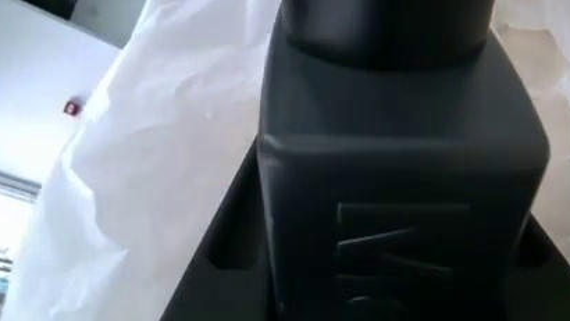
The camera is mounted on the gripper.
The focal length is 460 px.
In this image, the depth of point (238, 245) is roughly 8.8 cm.
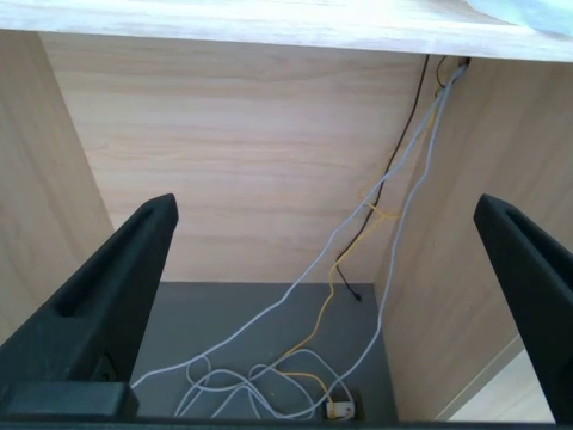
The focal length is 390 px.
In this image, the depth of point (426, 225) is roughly 84.5 cm.
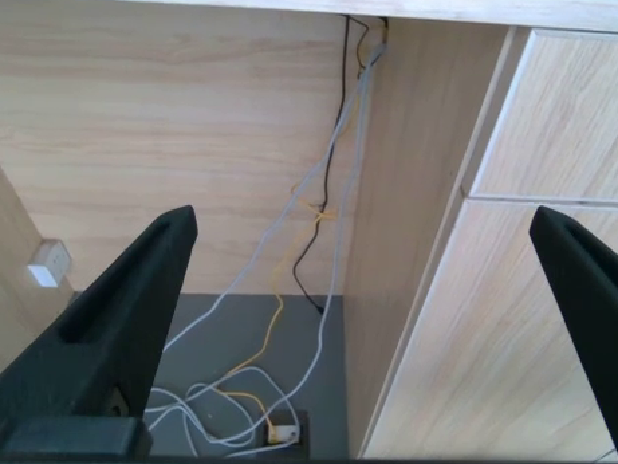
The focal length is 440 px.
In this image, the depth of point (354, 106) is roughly 80.8 cm.
